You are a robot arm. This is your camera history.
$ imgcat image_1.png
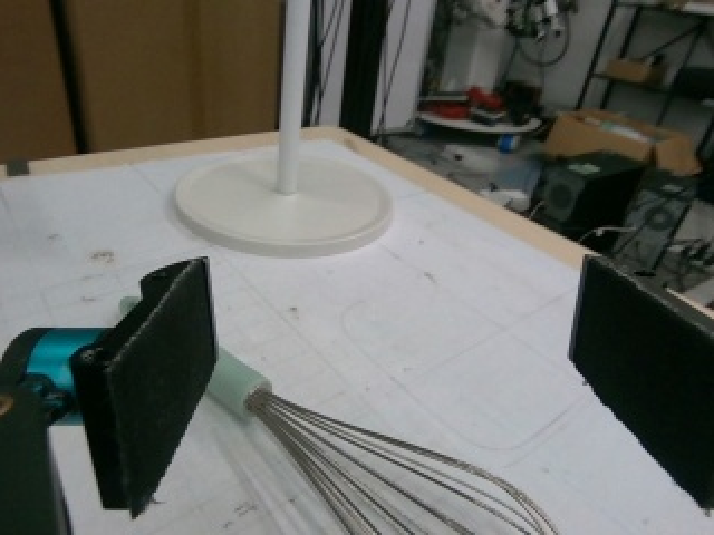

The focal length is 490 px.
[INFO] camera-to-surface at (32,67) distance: 160 centimeters
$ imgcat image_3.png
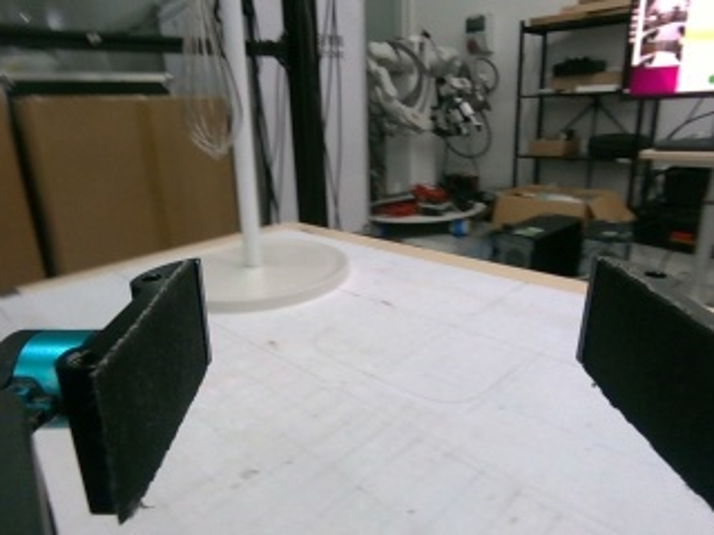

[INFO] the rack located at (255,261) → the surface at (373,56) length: 285 centimeters
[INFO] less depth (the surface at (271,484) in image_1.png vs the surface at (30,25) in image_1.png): the surface at (271,484) in image_1.png
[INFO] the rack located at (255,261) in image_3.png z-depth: 53 centimeters
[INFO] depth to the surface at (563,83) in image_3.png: 316 centimeters
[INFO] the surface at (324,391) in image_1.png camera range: 28 centimeters
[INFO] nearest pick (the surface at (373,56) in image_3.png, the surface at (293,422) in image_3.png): the surface at (293,422) in image_3.png
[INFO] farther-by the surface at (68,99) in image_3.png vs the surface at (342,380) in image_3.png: 133 centimeters
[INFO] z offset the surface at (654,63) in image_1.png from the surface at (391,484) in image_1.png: 267 centimeters
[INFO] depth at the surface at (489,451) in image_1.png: 25 centimeters
